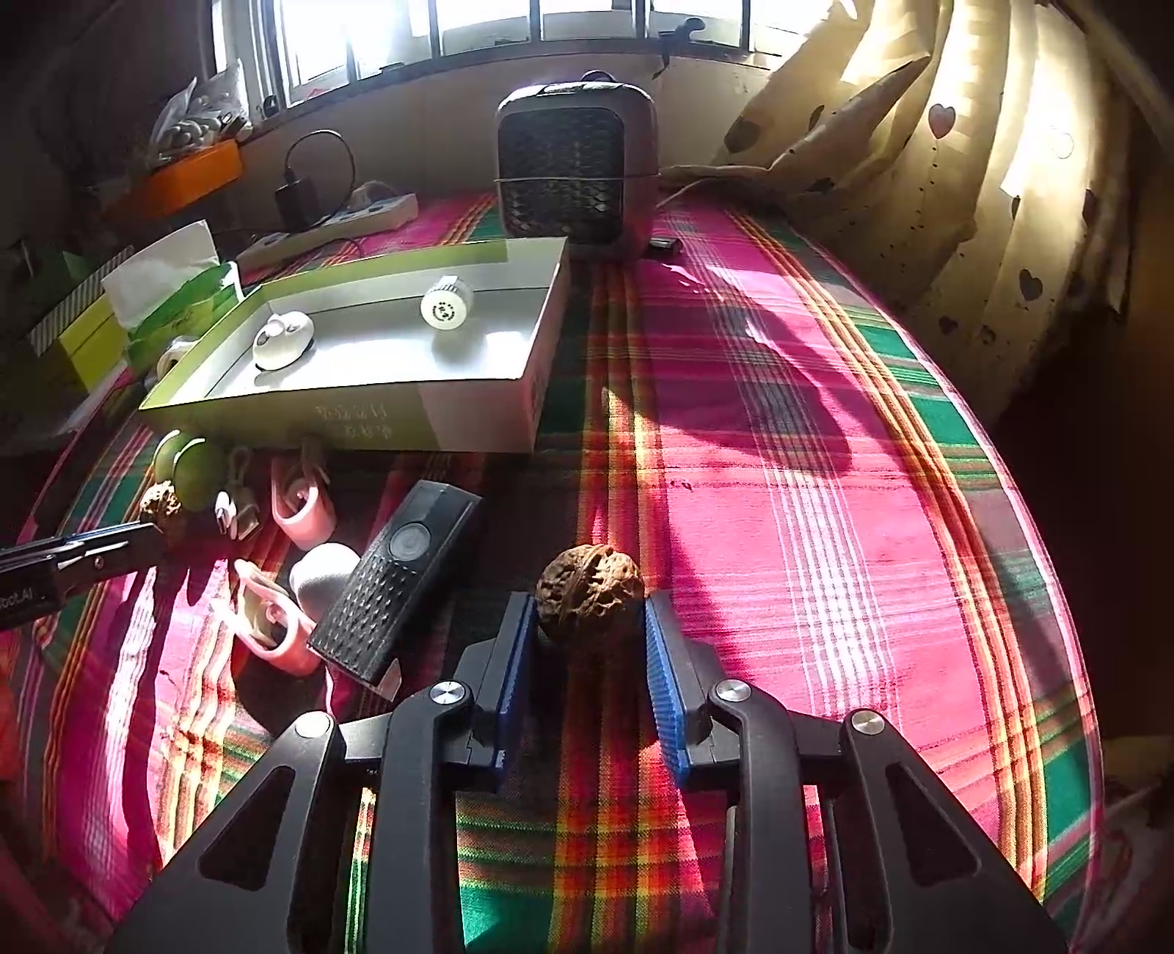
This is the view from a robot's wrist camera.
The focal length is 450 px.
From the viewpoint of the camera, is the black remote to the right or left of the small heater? left
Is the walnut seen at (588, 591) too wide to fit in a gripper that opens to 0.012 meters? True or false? true
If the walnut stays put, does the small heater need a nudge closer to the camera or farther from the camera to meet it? closer
